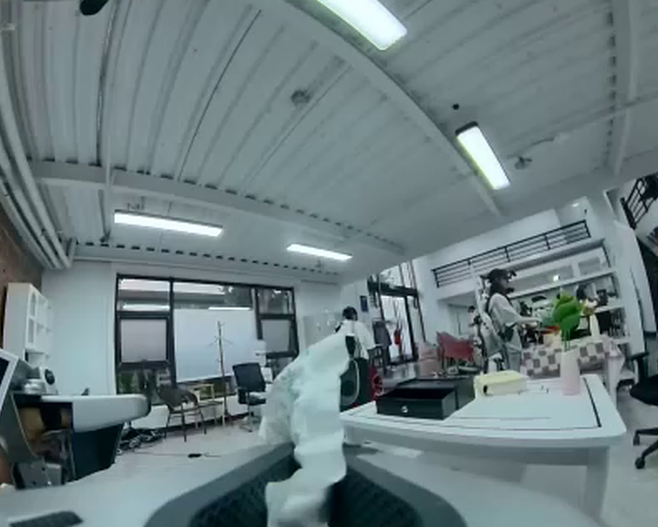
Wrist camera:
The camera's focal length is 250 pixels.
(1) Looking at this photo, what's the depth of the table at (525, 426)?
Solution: It's 409 mm away.
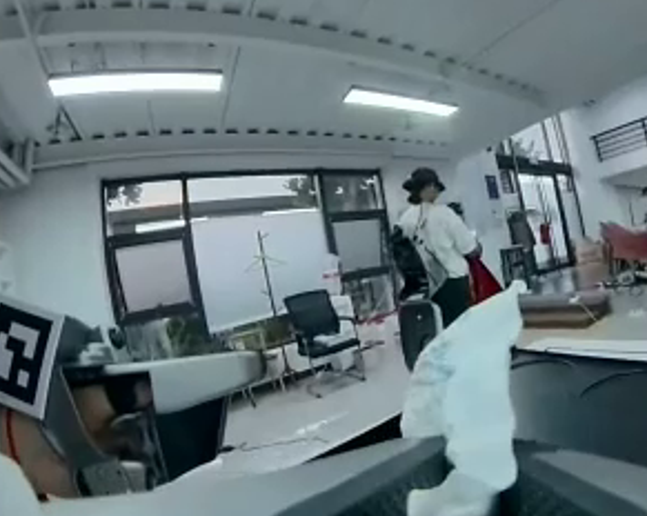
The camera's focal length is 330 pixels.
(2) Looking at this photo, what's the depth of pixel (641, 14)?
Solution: It's 1649 mm away.
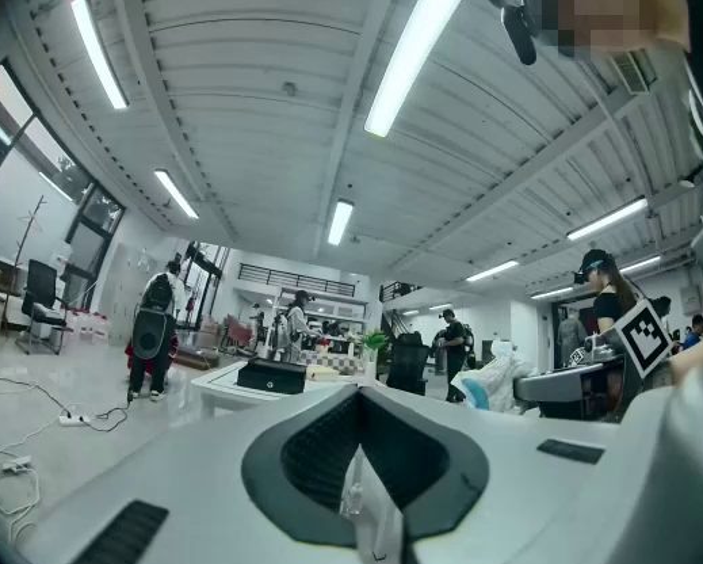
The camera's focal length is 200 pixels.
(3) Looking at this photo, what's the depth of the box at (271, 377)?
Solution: It's 668 mm away.
